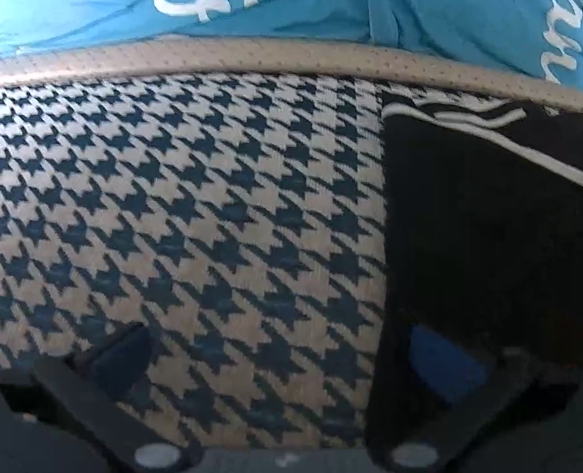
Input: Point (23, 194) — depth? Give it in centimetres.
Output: Point (23, 194) sits about 20.3 centimetres away.
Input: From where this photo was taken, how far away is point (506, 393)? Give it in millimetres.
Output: Close to 77 millimetres.
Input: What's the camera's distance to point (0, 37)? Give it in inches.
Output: 11.2 inches from the camera.
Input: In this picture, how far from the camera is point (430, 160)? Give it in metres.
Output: Close to 0.197 metres.
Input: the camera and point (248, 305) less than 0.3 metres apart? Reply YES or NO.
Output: YES
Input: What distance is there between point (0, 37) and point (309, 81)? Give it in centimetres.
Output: I'd say 27.0 centimetres.
